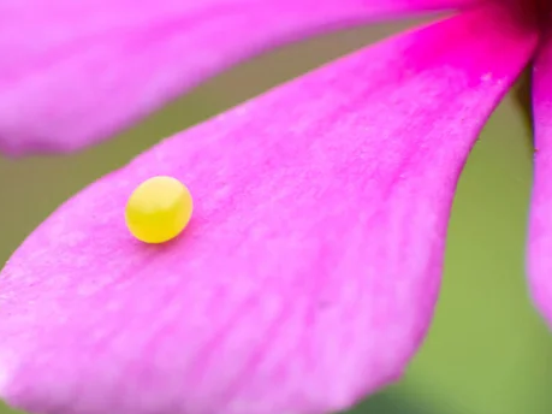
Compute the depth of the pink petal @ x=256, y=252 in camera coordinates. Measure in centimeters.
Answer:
3.7 centimeters
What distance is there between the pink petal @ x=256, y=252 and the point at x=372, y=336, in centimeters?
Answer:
0.4 centimeters
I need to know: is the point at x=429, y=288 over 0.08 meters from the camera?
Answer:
No
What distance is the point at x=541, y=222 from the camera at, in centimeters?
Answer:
3.6 centimeters
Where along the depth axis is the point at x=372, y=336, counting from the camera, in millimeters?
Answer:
34 millimeters
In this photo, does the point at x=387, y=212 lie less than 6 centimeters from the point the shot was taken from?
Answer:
Yes
